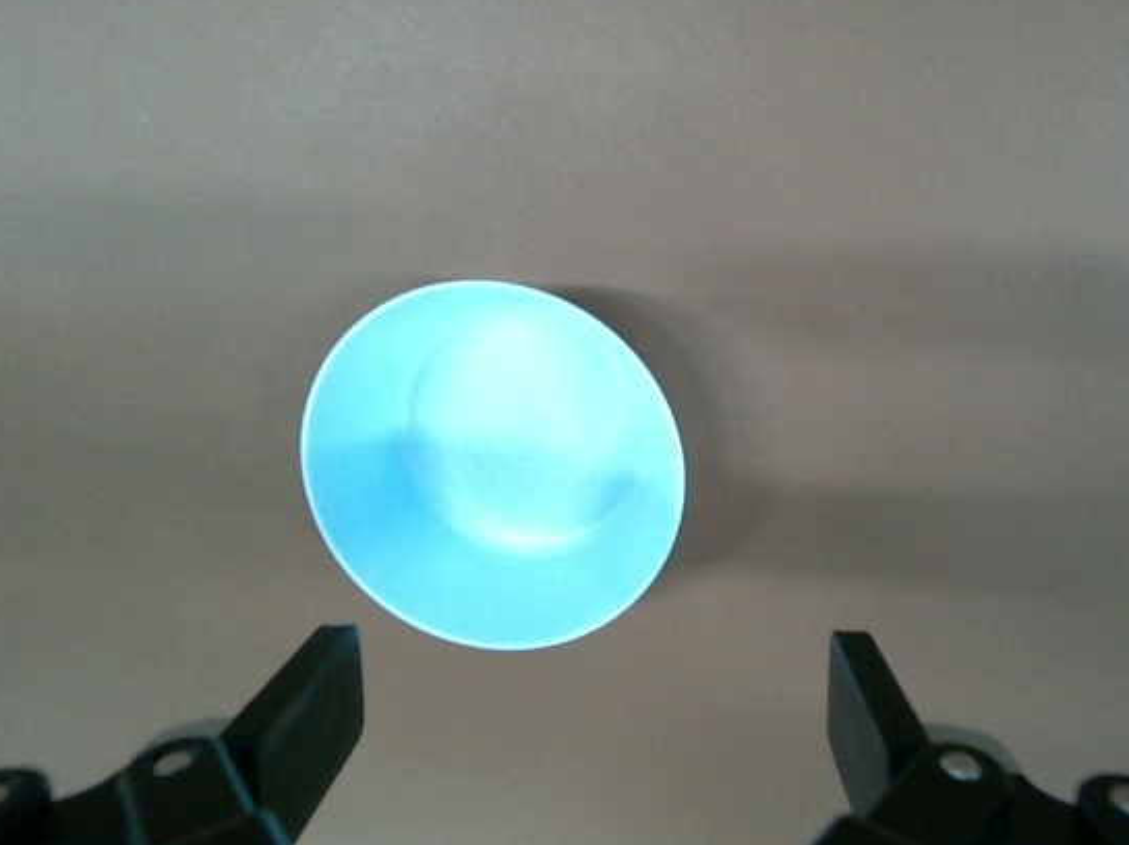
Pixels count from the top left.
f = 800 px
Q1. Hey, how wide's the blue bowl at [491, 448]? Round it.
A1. 12 cm

